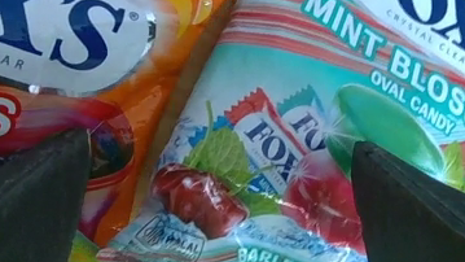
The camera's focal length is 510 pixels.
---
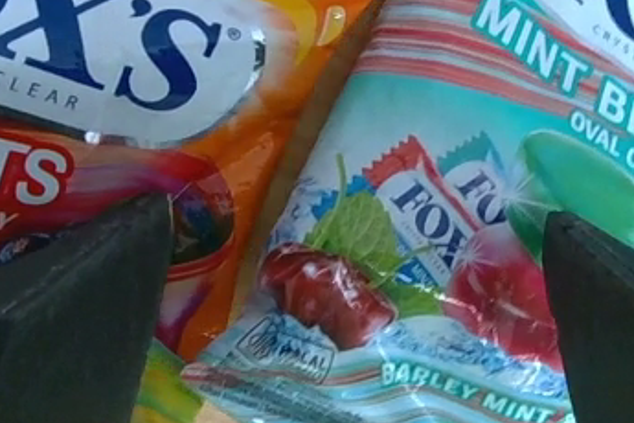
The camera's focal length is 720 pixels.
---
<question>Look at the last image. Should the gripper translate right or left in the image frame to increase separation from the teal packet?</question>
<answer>left</answer>
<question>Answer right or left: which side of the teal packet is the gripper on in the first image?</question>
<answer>left</answer>
